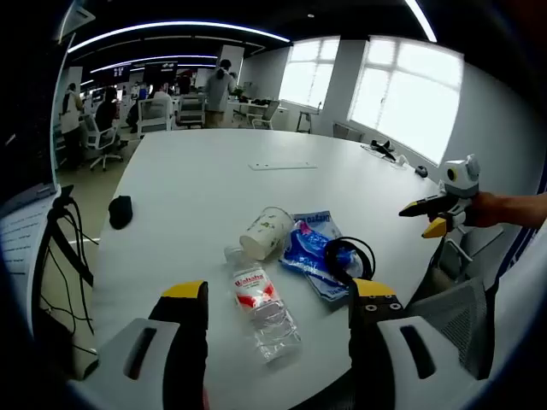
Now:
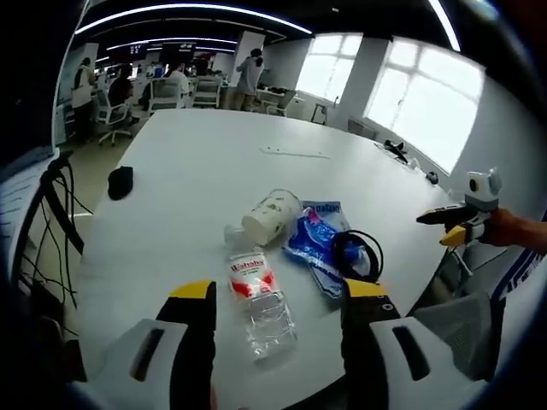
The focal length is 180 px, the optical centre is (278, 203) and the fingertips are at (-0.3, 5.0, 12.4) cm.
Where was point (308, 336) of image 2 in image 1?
[311, 337]
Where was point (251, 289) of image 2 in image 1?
[255, 300]
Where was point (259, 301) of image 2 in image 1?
[263, 310]
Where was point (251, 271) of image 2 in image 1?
[253, 285]
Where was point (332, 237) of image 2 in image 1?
[324, 246]
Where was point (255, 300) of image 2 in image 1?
[259, 309]
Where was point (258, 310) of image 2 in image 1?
[263, 318]
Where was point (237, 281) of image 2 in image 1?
[241, 294]
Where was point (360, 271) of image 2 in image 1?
[353, 274]
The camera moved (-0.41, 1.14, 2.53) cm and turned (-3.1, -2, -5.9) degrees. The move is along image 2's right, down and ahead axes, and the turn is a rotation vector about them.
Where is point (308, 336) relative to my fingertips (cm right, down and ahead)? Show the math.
Match in image 1: (311, 337)
Lens distortion: too large to triangulate
Depth by eye ≈ 18.2 cm
Right of the camera ≈ 3.8 cm
Down from the camera ≈ 16.9 cm
From the fingertips = (right, down, depth) - fingertips = (3.8, 16.9, 18.2) - (-0.3, 5.0, 12.4) = (4.1, 11.9, 5.8) cm
Between the fingers? no
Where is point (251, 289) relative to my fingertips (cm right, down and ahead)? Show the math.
Match in image 1: (255, 300)
Lens distortion: too large to triangulate
Depth by eye ≈ 16.7 cm
Right of the camera ≈ -2.8 cm
Down from the camera ≈ 8.8 cm
From the fingertips = (right, down, depth) - fingertips = (-2.8, 8.8, 16.7) - (-0.3, 5.0, 12.4) = (-2.5, 3.8, 4.3) cm
Between the fingers? no
